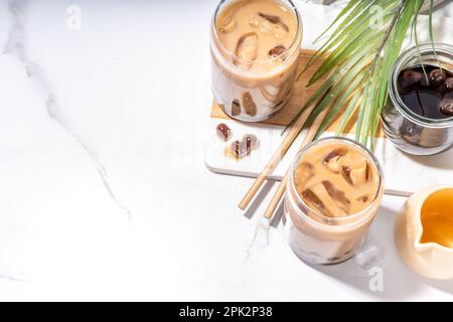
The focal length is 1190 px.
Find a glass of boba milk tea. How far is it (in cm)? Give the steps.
Pixel: (331, 199)
Endpoints: (314, 263), (347, 139)
Size in the image = √((347 - 314)² + (263 - 139)²) = 128 px
Actual size ≈ 10.3 cm
Depth = focal length × actual size / size in the image = 1190 × 10.3 / 128 = 95.8 cm
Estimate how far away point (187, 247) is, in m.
1.03
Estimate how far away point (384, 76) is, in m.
1.00
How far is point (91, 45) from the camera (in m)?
1.10
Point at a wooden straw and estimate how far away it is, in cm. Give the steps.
Pixel: (287, 174)
Endpoints: (266, 217), (325, 109)
Size in the image = √((325 - 266)² + (217 - 109)²) = 123 px
Actual size ≈ 10.7 cm
Depth = focal length × actual size / size in the image = 1190 × 10.7 / 123 = 103.5 cm
